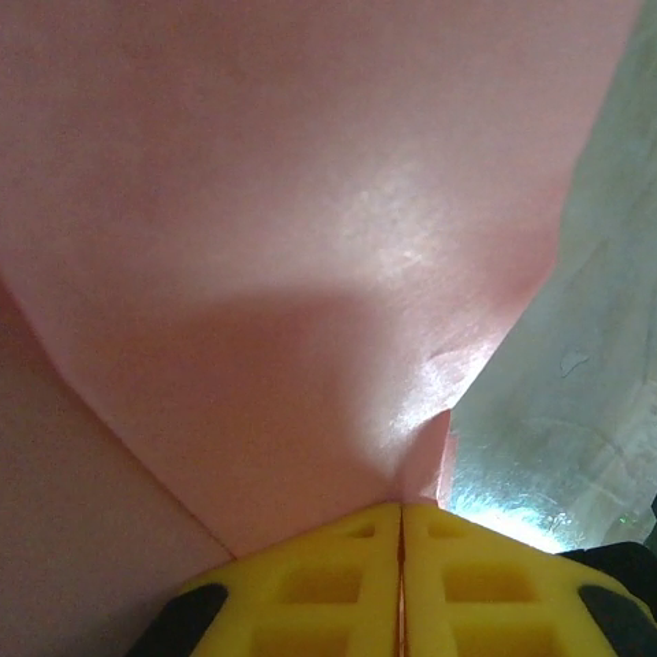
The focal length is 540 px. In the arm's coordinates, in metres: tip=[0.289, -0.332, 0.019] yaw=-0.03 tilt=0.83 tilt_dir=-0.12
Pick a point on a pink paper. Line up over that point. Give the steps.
Pink paper: pixel (312, 205)
Spot straight below the gripper: (388, 519)
Gap right in the picture ≈ -0.012 m
Gap up in the picture ≈ 0.060 m
Picture right, in the arm's axes = (cos(yaw), sin(yaw)) = (cos(-0.03), sin(-0.03)) = (1.000, -0.030)
Picture up, in the arm's axes = (-sin(yaw), cos(yaw)) = (0.030, 1.000)
Move = gap right × picture right + gap up × picture up = -0.012 × (1.000, -0.030) + 0.060 × (0.030, 1.000) = (-0.010, 0.060) m
Target = tip + move = (0.289, -0.332) + (-0.010, 0.060) = (0.279, -0.272) m
Length of the move = √((-0.010)² + 0.060²) = 0.061 m
Already lined up (within 0.02 m)? 0.061 ≥ 0.02, so no
